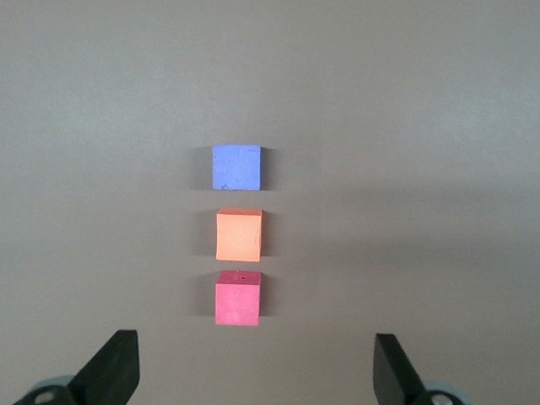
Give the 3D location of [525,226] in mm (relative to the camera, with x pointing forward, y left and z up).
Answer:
(593, -388, -37)

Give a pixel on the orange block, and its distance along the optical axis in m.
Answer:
(239,235), 0.537 m

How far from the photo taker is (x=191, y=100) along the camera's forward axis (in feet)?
1.873

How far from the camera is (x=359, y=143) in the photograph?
57.8cm

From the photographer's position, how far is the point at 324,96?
22.43 inches

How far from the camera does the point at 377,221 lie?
593 millimetres

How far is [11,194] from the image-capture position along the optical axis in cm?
58.8

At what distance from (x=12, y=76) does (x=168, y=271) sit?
0.349 m

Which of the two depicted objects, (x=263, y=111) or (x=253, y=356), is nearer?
(x=263, y=111)

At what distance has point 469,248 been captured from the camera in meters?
0.597

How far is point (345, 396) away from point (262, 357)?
14.7 centimetres

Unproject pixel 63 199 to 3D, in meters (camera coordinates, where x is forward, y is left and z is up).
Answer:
(0.589, 0.301, 0.004)

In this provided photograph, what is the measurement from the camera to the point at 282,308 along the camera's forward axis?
61.0 cm

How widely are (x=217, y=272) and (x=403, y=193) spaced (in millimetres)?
301

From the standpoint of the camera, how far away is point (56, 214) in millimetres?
592

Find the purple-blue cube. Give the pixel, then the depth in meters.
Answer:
(235, 168), 0.524 meters

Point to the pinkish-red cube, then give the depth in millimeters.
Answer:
[239, 299], 549 millimeters

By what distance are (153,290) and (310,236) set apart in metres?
0.250

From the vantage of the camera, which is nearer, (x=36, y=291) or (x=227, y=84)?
(x=227, y=84)
